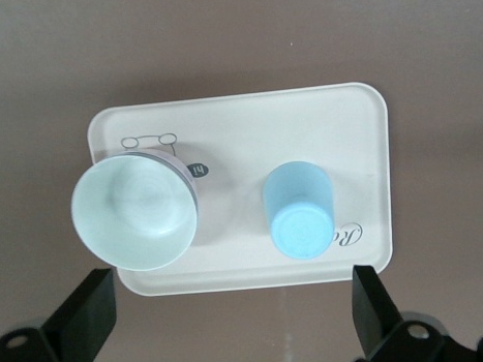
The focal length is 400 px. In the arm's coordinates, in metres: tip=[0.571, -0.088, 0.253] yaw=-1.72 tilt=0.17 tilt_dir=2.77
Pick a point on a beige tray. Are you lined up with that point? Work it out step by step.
Beige tray: pixel (268, 117)
Spot straight below the gripper: (259, 120)
Offset right in the picture ≈ 0.009 m
Offset up in the picture ≈ 0.002 m
Picture right, in the arm's axes = (cos(yaw), sin(yaw)) = (cos(-1.72), sin(-1.72)) = (-0.149, -0.989)
Picture up, in the arm's axes = (-sin(yaw), cos(yaw)) = (0.989, -0.149)
Move = offset right × picture right + offset up × picture up = 0.009 × (-0.149, -0.989) + 0.002 × (0.989, -0.149) = (0.001, -0.009) m
Target = tip + move = (0.571, -0.088) + (0.001, -0.009) = (0.572, -0.097) m
Length of the move = √(0.001² + (-0.009)²) = 0.009 m
Lined up (within 0.02 m)? 0.009 < 0.02, so yes
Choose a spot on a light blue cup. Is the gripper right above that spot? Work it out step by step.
Light blue cup: pixel (300, 209)
Spot straight below the gripper: (259, 120)
Offset right in the picture ≈ 0.037 m
Offset up in the picture ≈ -0.058 m
Picture right, in the arm's axes = (cos(yaw), sin(yaw)) = (cos(-1.72), sin(-1.72)) = (-0.149, -0.989)
Picture up, in the arm's axes = (-sin(yaw), cos(yaw)) = (0.989, -0.149)
Move = offset right × picture right + offset up × picture up = 0.037 × (-0.149, -0.989) + (-0.058) × (0.989, -0.149) = (-0.063, -0.028) m
Target = tip + move = (0.571, -0.088) + (-0.063, -0.028) = (0.508, -0.116) m
Length of the move = √((-0.063)² + (-0.028)²) = 0.069 m
Lined up (within 0.02 m)? 0.069 ≥ 0.02, so no
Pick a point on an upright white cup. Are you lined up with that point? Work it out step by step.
Upright white cup: pixel (134, 211)
Spot straight below the gripper: (259, 120)
Offset right in the picture ≈ -0.133 m
Offset up in the picture ≈ -0.094 m
Picture right, in the arm's axes = (cos(yaw), sin(yaw)) = (cos(-1.72), sin(-1.72)) = (-0.149, -0.989)
Picture up, in the arm's axes = (-sin(yaw), cos(yaw)) = (0.989, -0.149)
Move = offset right × picture right + offset up × picture up = -0.133 × (-0.149, -0.989) + (-0.094) × (0.989, -0.149) = (-0.073, 0.146) m
Target = tip + move = (0.571, -0.088) + (-0.073, 0.146) = (0.498, 0.058) m
Length of the move = √((-0.073)² + 0.146²) = 0.163 m
Lined up (within 0.02 m)? 0.163 ≥ 0.02, so no
